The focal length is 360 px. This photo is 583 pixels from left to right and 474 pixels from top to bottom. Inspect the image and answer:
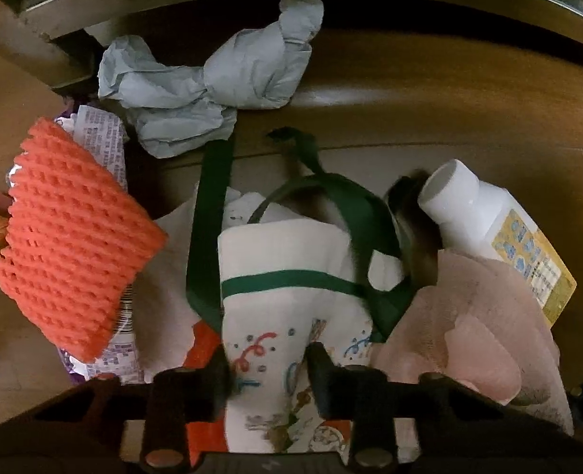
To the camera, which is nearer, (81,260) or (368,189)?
(81,260)

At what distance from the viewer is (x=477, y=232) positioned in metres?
0.186

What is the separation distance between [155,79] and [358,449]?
7.55 inches

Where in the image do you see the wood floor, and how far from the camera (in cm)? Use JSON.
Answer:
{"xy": [439, 108], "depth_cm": 22.4}

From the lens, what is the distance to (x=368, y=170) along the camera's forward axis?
221 mm

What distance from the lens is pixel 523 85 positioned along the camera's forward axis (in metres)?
0.232

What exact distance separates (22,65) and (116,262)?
0.398 feet

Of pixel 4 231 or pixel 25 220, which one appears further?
pixel 4 231

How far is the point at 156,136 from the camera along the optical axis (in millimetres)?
188

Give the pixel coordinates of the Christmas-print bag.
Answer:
[287,284]

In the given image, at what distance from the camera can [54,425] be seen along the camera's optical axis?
56 mm

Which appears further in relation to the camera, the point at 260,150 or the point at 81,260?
the point at 260,150

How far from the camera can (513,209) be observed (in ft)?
0.608

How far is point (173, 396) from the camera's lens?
81 mm

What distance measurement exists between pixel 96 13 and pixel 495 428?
20.1 centimetres

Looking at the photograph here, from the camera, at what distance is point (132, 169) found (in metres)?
0.204

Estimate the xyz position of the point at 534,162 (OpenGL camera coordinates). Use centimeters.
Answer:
(19.6, 6.4, -23.6)

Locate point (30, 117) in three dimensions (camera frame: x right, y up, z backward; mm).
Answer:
(-181, 89, -192)

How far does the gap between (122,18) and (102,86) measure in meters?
0.086
